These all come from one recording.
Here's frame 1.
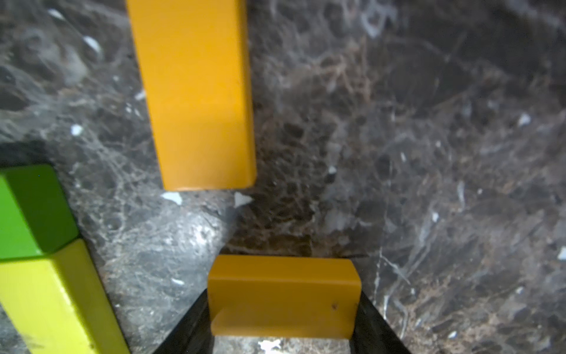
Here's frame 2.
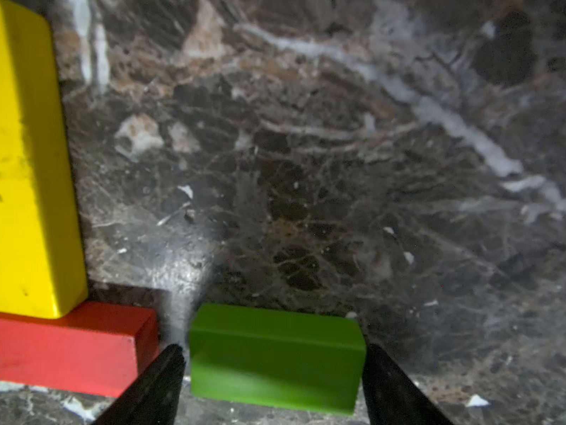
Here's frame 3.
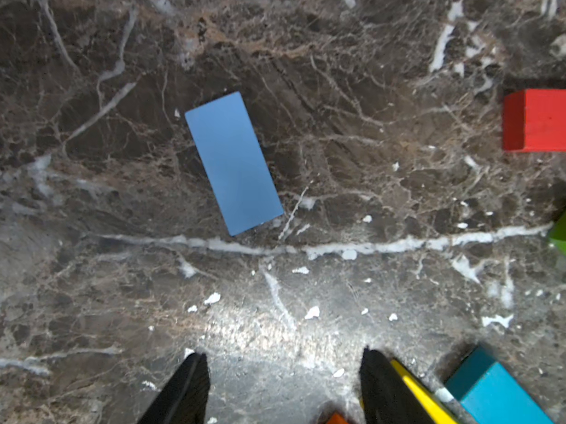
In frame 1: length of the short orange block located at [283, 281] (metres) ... 0.060
